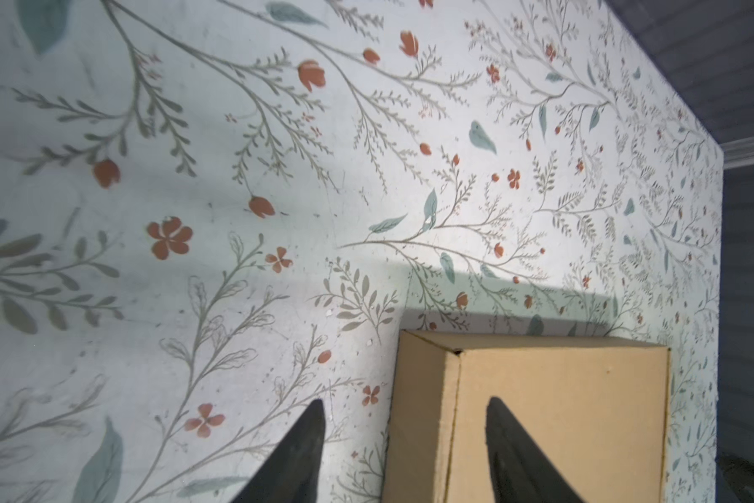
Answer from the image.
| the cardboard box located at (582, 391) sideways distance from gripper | Right by 12.5 cm. |
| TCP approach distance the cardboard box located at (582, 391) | 7.3 cm. |
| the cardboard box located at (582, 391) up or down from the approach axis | Down. |
